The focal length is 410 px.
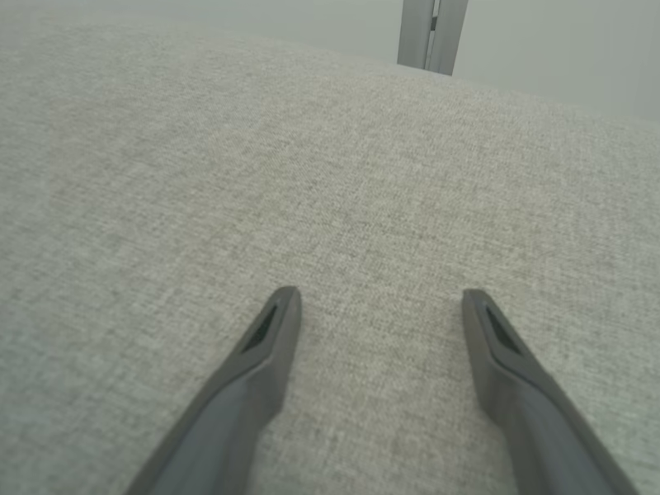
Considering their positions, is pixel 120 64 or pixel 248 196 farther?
pixel 120 64

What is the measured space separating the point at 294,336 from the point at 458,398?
39 millimetres

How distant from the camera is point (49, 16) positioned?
272mm

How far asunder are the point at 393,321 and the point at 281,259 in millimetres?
36

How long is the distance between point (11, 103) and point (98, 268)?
11.7cm

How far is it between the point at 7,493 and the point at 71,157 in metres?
0.110

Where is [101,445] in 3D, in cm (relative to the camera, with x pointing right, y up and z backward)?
(-4.4, -3.8, -8.0)

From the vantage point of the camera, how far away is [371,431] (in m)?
0.081

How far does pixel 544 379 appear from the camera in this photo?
72 millimetres

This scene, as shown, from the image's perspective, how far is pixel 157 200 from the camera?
0.432ft

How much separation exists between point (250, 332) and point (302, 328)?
0.54 inches

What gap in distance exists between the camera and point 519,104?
0.200 m

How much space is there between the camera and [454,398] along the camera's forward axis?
0.282ft

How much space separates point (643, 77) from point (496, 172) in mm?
440

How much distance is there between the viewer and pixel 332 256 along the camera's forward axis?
0.379 ft

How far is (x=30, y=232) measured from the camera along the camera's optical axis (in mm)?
121

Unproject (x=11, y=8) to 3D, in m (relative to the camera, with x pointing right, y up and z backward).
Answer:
(-0.210, 0.158, -0.283)

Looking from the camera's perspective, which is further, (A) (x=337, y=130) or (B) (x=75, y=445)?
(A) (x=337, y=130)

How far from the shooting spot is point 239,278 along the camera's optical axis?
10.9 centimetres

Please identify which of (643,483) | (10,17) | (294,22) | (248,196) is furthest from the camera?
(294,22)

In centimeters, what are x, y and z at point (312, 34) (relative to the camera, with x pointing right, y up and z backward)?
(-2.3, 28.6, -56.1)

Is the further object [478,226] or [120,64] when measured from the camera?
[120,64]

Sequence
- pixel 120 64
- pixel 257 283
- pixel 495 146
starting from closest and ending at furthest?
pixel 257 283 < pixel 495 146 < pixel 120 64
